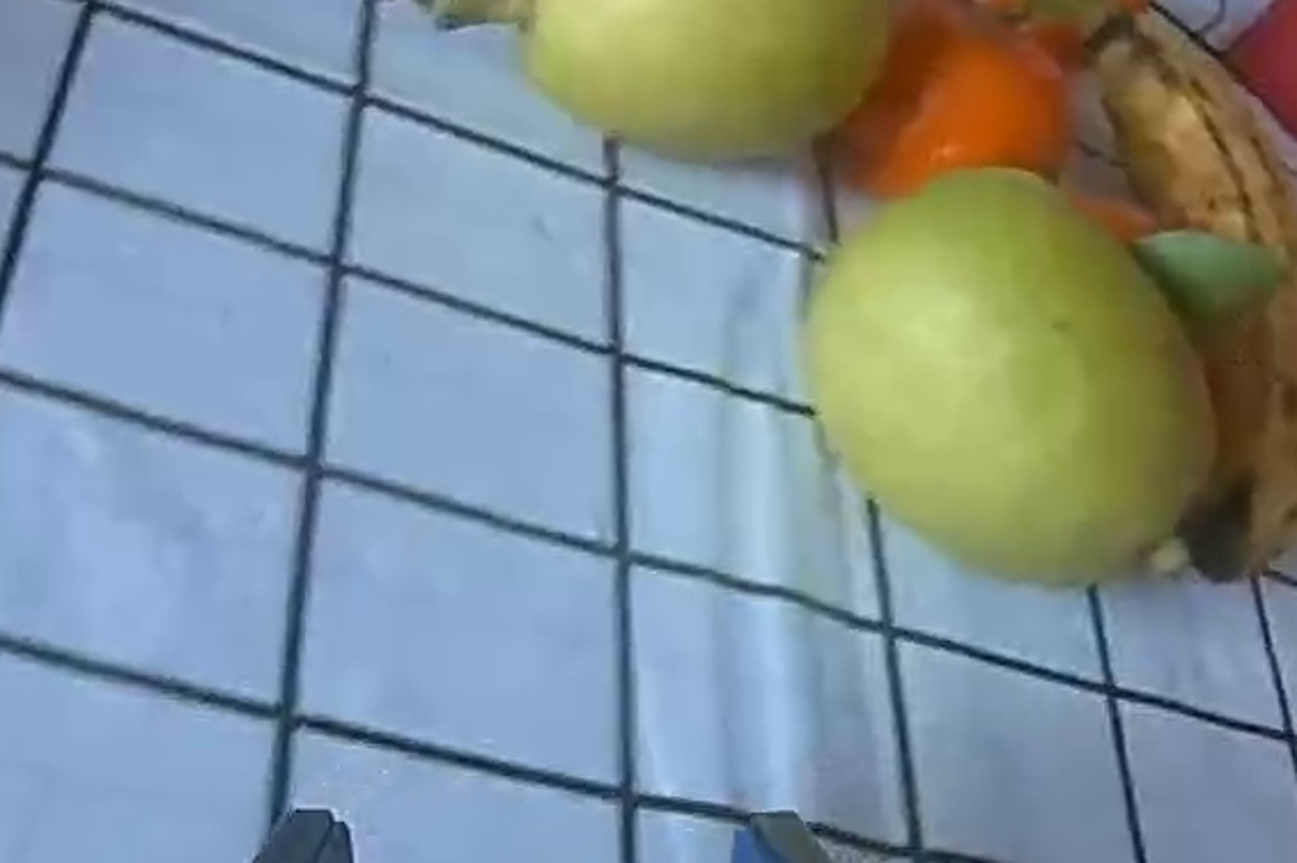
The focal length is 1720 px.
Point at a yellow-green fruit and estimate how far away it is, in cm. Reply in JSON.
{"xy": [1006, 386], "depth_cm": 24.0}
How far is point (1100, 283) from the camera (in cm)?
24.4
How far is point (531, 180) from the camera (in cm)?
28.8
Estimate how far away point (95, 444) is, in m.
0.219
